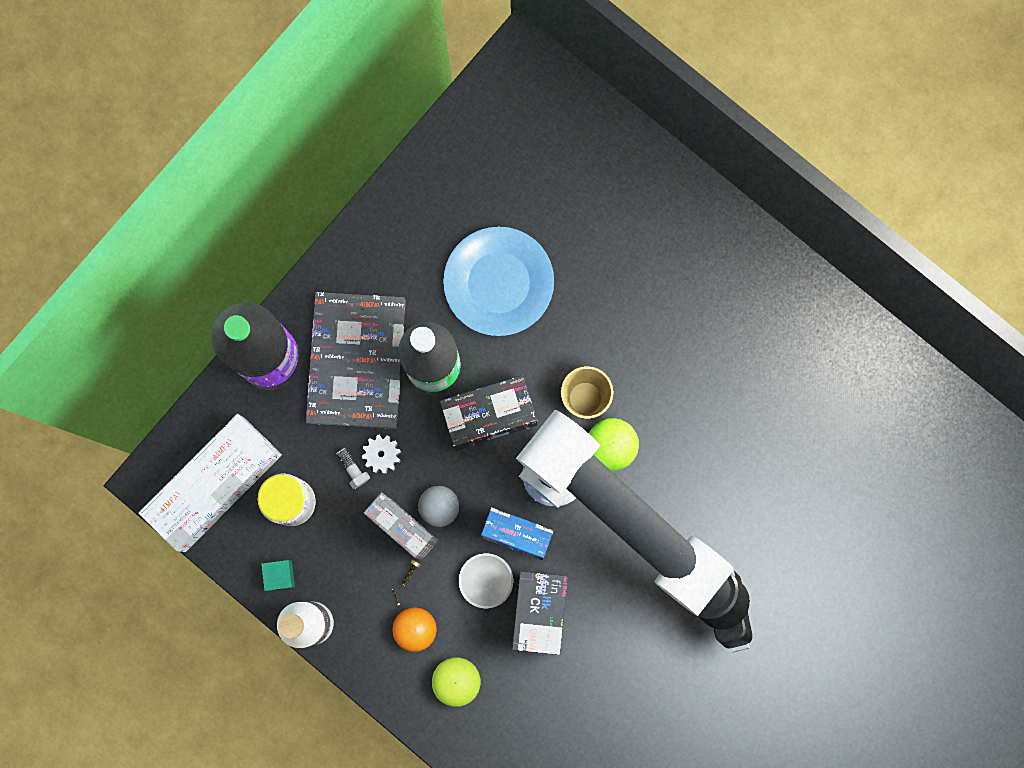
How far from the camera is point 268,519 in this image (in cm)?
247.1

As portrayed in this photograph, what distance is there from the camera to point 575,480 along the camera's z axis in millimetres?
2152

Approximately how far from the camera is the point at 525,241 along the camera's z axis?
102.18 inches

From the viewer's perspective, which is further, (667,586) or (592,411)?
(592,411)

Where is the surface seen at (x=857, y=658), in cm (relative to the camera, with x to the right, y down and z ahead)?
(47.6, 37.8, 254.1)

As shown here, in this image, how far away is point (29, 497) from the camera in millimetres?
3452

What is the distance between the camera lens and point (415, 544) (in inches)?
94.06

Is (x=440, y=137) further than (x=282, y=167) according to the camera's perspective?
No

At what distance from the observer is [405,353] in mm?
2382

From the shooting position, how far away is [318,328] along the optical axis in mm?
2579

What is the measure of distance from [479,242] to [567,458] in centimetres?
55.9

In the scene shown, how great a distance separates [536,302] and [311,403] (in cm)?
34.5

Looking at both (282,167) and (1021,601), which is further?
(282,167)

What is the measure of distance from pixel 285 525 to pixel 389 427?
0.650 ft

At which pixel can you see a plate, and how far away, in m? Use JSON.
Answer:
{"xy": [498, 281], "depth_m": 2.600}

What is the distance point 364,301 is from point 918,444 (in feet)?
2.625

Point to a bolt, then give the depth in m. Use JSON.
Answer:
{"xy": [352, 469], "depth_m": 2.555}

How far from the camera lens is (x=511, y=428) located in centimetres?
250.5

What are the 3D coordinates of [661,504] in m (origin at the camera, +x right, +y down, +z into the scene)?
(0.208, 0.168, 2.567)
